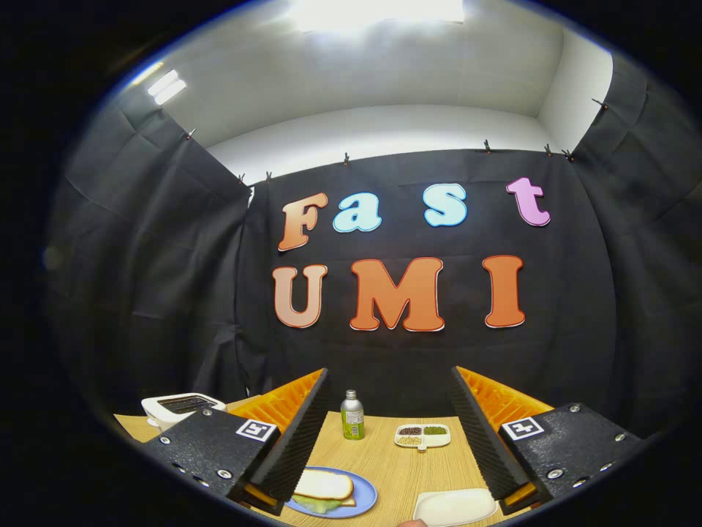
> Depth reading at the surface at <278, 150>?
1989mm
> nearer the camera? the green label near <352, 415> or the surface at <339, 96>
The green label near <352, 415>
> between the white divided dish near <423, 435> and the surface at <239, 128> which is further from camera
The surface at <239, 128>
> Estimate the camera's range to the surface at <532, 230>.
779mm
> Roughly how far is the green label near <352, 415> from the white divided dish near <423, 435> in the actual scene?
221mm
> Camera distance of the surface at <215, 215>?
1239mm
